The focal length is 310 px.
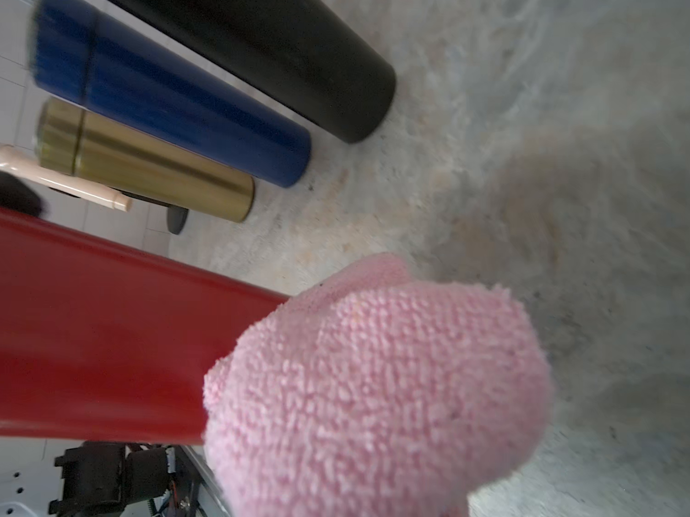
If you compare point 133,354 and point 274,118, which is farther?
point 274,118

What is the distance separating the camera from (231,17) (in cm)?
17.3

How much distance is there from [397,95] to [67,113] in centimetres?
30.9

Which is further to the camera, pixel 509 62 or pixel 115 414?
pixel 509 62

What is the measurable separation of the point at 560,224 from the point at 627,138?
0.141ft

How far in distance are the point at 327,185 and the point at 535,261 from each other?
0.198 metres

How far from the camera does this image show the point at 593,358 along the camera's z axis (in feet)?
0.517

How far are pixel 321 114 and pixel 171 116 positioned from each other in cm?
12.4

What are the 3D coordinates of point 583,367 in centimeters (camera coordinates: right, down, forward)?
(11.0, 4.8, 16.0)

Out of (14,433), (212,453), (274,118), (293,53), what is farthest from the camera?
(274,118)

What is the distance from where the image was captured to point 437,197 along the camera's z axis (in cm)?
22.9

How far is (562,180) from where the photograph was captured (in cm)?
18.0

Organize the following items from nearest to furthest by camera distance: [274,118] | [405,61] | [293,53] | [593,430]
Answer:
[593,430] < [293,53] < [405,61] < [274,118]

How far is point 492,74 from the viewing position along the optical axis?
0.219 m

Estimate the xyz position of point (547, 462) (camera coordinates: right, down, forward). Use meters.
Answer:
(0.097, 0.093, 0.161)

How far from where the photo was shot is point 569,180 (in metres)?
0.178

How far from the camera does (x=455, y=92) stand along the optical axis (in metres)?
0.235

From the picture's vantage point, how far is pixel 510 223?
0.635ft

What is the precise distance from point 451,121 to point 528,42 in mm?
54

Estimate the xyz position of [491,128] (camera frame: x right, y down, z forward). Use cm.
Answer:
(9.0, -7.6, 21.2)

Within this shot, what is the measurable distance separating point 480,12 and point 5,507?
649 mm

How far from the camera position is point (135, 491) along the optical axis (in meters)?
0.384

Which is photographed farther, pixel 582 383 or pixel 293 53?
pixel 293 53
